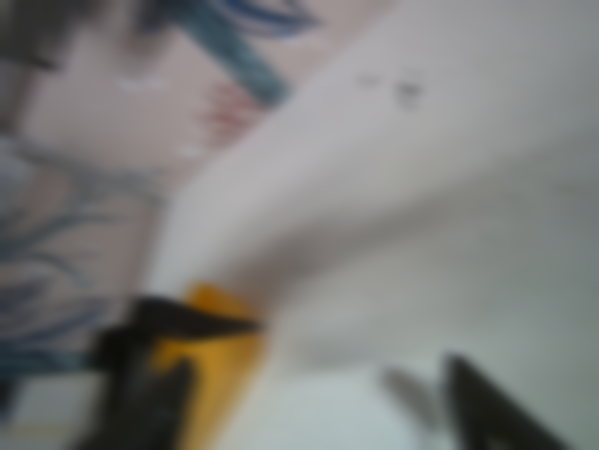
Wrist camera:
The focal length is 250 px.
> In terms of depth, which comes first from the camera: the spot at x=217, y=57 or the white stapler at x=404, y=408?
The white stapler at x=404, y=408.
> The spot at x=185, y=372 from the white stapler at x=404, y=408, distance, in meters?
Approximately 0.192 m.
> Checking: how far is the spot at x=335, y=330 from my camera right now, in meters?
Approximately 0.304 m.
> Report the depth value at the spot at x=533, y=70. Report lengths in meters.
Approximately 0.244 m.
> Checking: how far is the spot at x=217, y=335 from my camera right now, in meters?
Approximately 0.213 m.
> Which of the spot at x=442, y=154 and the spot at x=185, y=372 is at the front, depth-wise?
The spot at x=185, y=372.
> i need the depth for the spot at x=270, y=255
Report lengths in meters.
Approximately 0.437 m.
